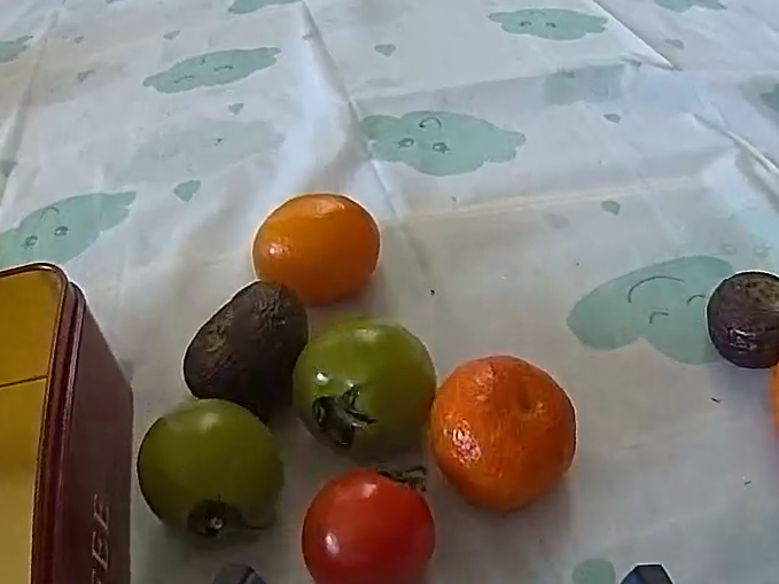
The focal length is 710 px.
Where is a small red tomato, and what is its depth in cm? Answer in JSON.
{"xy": [371, 536], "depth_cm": 15.2}
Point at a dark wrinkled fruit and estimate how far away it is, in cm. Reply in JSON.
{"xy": [760, 313], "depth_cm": 19.9}
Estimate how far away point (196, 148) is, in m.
0.282
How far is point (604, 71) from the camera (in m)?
0.321
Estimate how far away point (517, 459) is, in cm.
16.6
